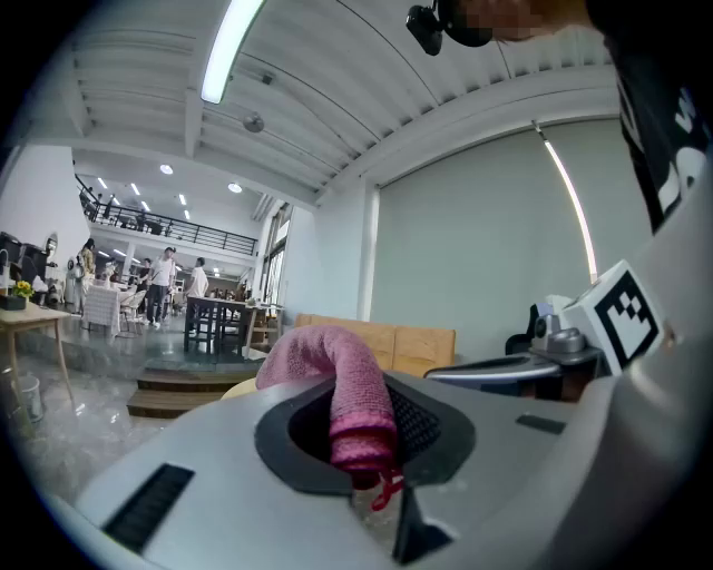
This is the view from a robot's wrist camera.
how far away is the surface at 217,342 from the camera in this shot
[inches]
The camera is 77.4 in from the surface at 217,342.
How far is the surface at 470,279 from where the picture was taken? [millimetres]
It's 1060 mm away.
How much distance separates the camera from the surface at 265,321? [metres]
About 3.148 m.
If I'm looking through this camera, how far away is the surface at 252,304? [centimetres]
Approximately 209.3 cm.
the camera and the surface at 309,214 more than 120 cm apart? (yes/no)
Yes.
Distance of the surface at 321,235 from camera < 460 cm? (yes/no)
Yes.
